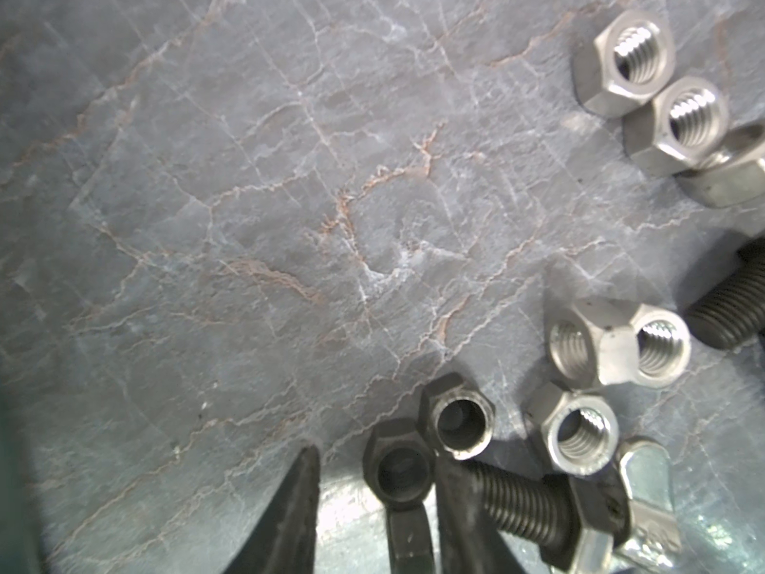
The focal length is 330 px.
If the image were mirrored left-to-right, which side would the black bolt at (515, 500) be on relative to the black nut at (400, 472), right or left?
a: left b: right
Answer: a: left
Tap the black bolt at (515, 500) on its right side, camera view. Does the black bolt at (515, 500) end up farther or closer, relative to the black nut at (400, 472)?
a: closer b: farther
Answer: a: closer
